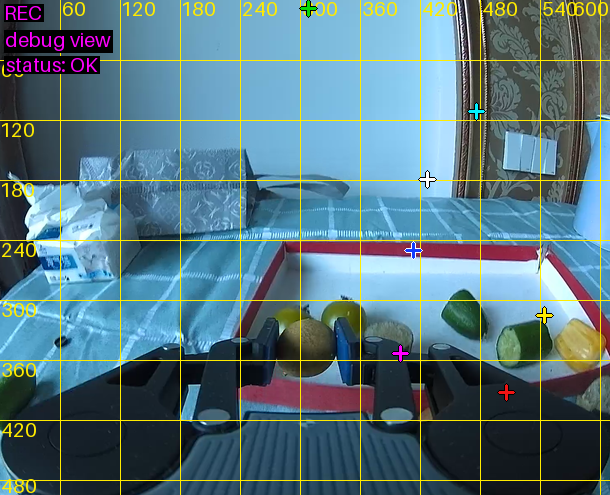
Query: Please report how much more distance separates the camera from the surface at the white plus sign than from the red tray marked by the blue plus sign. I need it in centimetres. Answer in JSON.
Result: {"estimate_cm": 37.9}
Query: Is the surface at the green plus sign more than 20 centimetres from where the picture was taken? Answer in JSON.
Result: {"estimate": true}
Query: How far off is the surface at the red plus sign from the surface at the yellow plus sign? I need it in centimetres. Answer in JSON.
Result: {"estimate_cm": 25.6}
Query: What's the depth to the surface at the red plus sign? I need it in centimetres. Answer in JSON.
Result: {"estimate_cm": 6.1}
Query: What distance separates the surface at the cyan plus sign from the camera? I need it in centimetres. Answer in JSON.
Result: {"estimate_cm": 54.0}
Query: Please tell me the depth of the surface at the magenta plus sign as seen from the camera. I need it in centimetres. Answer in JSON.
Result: {"estimate_cm": 9.1}
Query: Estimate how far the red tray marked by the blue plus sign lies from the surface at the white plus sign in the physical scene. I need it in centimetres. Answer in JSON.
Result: {"estimate_cm": 45.0}
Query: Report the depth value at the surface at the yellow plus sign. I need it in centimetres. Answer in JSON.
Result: {"estimate_cm": 23.7}
